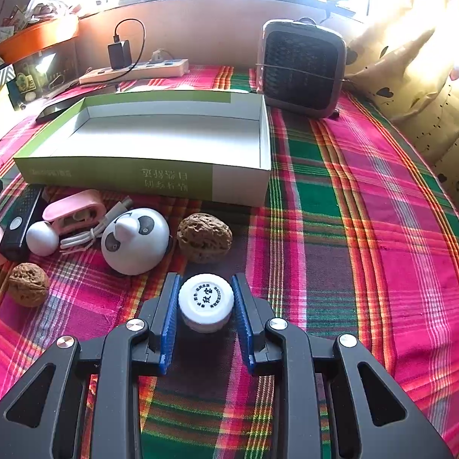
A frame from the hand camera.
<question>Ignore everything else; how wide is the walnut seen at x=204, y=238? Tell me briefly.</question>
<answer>About 31 mm across.</answer>
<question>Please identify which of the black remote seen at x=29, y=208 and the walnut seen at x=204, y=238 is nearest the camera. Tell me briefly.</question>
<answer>Should be the walnut.</answer>
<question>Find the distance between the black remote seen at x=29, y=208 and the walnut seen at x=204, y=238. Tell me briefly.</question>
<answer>The distance is about 142 mm.</answer>
